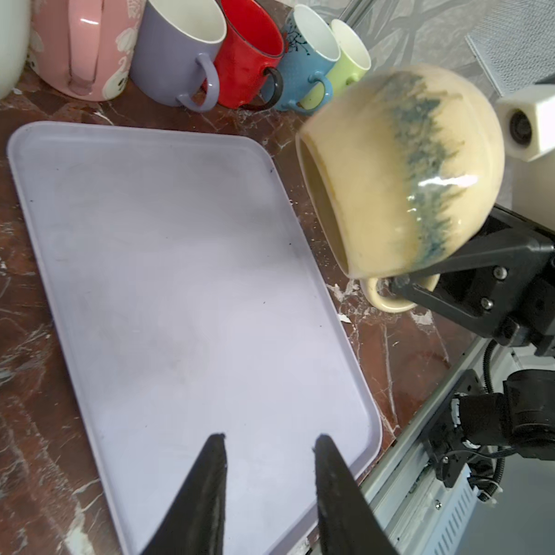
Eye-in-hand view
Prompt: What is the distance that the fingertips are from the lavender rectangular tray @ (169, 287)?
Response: approximately 8.5 inches

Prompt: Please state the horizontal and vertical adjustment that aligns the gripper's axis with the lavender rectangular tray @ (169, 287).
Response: left: 3.6 inches, down: 1.9 inches

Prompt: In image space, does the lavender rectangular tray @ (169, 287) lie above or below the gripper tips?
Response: above

